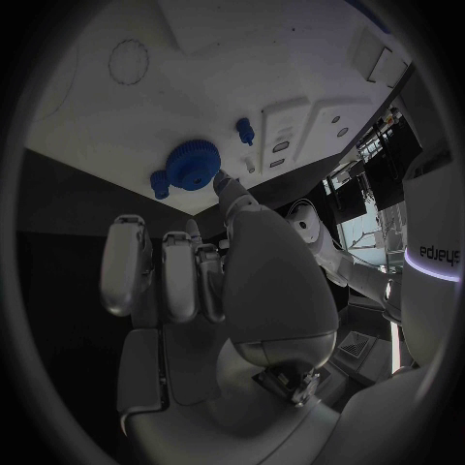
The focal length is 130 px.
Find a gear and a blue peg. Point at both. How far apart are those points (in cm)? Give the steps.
Gear: at (194, 165), depth ≈ 11.9 cm
Blue peg: at (245, 129), depth ≈ 10.7 cm
Gap in the image plane ≈ 5.5 cm
Depth gap = 11.9 − 10.7 = 1.2 cm
Straight-line distance = √(gap in the image plane² + depth gap²) = √(5.5² + 1.2²) = 5.6 cm
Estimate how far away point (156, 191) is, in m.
0.12
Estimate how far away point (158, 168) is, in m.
0.12
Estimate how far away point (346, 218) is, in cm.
106.8
